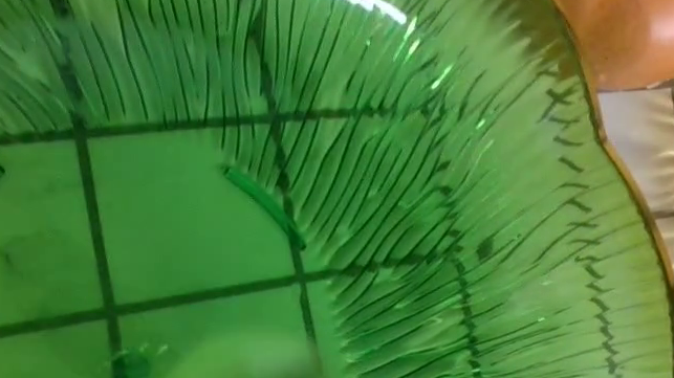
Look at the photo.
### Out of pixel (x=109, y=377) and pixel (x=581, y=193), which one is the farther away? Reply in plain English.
My answer is pixel (x=581, y=193).

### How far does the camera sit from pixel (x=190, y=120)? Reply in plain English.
I'd estimate 0.219 meters.

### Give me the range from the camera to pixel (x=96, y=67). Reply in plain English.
It's roughly 0.210 meters from the lens.

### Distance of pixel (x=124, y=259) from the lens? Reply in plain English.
Pixel (x=124, y=259) sits about 0.206 meters away.

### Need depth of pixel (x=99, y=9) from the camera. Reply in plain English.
Depth: 0.211 meters.

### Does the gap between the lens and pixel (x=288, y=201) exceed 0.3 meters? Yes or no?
no

